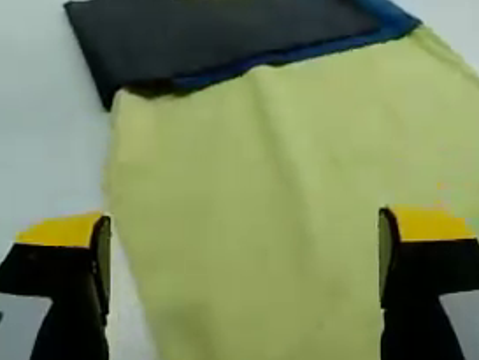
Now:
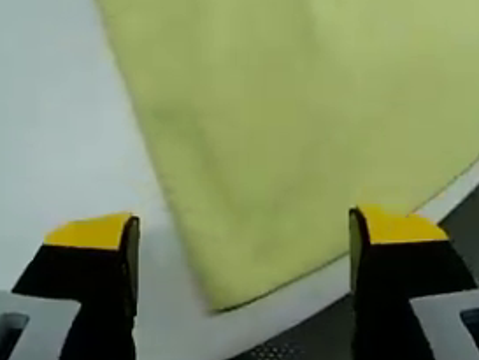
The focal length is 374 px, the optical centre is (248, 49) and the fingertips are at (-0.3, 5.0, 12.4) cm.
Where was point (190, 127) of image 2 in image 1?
[194, 328]
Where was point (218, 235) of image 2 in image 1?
out of view
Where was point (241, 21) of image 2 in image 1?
[242, 234]
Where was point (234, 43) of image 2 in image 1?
[235, 254]
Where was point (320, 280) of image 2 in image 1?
out of view
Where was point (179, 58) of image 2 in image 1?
[186, 268]
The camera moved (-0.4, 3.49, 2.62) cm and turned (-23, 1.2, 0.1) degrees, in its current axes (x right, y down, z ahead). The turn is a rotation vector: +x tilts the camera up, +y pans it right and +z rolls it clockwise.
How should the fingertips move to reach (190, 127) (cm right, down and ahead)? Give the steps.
Same point in image 1: (194, 328)
Lens distortion: too large to triangulate
Depth by eye: about 15.8 cm
Right of the camera = (x - centre x) * depth / focal length = (190 - 248) * 15.8 / 374 = -2.5 cm
Down from the camera = (y - centre y) * depth / focal length = (127 - 49) * 15.8 / 374 = 3.3 cm
Offset = (right, down, depth) - fingertips = (-2.5, 3.3, 15.8) - (-0.3, 5.0, 12.4) = (-2.2, -1.7, 3.4) cm
Is that point where the fingertips would close? no
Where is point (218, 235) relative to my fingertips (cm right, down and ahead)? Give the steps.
Same point in image 1: out of view, so can't triangulate
Depth by eye: about 13.6 cm
Right of the camera: about -1.2 cm
Down from the camera: about 7.4 cm
Offset = (right, down, depth) - fingertips = (-1.2, 7.4, 13.6) - (-0.3, 5.0, 12.4) = (-0.9, 2.4, 1.2) cm
Is that point where the fingertips would close? no
